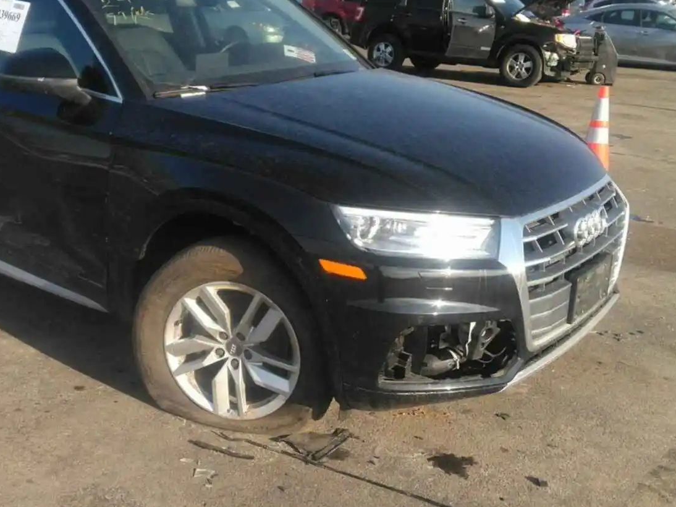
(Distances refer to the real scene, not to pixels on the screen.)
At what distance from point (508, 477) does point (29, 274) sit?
221cm

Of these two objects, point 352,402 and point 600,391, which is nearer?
point 352,402

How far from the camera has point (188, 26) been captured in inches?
155

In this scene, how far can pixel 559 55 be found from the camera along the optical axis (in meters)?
16.0

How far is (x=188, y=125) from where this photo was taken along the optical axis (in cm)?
331

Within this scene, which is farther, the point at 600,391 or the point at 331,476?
the point at 600,391

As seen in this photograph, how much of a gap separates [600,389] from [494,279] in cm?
130

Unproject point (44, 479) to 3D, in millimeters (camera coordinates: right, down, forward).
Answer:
(-1038, 800, 3111)

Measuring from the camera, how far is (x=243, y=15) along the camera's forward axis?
4.29 meters

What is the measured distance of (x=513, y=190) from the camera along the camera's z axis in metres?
3.21

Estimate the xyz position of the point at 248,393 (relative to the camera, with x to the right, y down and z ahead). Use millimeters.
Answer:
(-349, 539, 3446)

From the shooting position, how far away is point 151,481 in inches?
124

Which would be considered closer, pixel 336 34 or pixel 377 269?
pixel 377 269

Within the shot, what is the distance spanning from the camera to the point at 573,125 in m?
11.6

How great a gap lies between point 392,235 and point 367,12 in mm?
14533

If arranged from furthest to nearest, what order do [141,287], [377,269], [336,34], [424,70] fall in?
1. [424,70]
2. [336,34]
3. [141,287]
4. [377,269]

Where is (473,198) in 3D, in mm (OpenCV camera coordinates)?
(456, -189, 3085)

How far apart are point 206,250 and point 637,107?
12113 mm

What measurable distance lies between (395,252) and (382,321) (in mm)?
235

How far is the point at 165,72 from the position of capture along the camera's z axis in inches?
143

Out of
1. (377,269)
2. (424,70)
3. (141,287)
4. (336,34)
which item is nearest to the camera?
(377,269)

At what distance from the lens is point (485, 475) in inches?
132

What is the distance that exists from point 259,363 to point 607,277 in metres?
1.46
